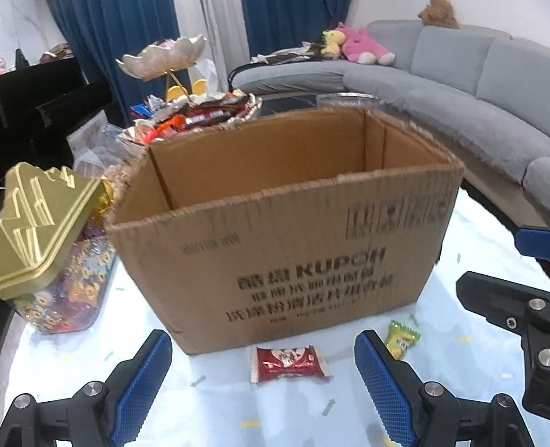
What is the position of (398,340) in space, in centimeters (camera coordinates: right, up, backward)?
(10.5, -9.5, -20.1)

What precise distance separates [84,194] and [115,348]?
0.665ft

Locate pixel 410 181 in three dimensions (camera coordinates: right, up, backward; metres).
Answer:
(0.080, 0.027, -0.148)

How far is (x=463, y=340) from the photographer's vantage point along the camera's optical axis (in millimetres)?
198

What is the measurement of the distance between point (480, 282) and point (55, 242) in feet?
1.141

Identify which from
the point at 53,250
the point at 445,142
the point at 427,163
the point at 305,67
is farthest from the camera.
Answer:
the point at 305,67

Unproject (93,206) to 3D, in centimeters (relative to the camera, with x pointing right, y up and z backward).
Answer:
(-23.9, 3.0, -31.1)

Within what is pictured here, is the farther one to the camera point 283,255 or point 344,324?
point 344,324

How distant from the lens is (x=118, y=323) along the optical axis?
0.257m

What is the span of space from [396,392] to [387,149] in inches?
9.29

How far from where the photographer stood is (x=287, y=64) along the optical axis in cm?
175.9

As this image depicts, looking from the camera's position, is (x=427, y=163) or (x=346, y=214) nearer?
(x=346, y=214)

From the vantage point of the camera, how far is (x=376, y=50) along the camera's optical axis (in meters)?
1.818

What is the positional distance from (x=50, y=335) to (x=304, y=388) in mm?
317

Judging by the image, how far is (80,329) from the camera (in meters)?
0.249

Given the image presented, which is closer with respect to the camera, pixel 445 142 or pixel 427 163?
pixel 427 163

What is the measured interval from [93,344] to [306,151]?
0.316 metres

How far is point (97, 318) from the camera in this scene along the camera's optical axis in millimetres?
264

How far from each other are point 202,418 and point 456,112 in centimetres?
115.3

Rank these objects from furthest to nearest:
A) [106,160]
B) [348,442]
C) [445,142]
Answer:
1. [445,142]
2. [106,160]
3. [348,442]

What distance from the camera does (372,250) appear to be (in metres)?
0.177

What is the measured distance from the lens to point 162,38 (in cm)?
188.5

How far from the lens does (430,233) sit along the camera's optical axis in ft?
0.588
